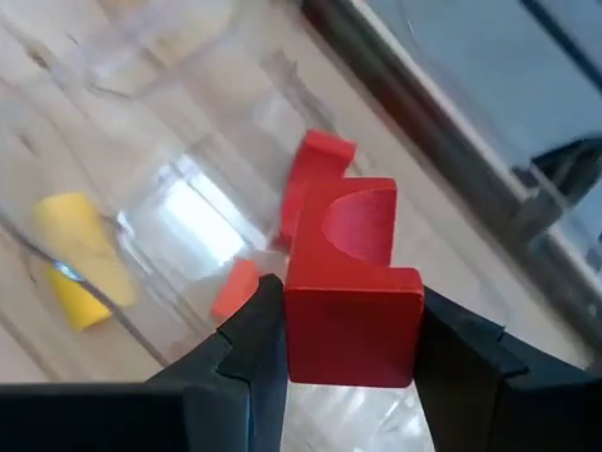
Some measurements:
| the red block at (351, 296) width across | 3 centimetres |
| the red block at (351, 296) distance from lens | 8 centimetres |
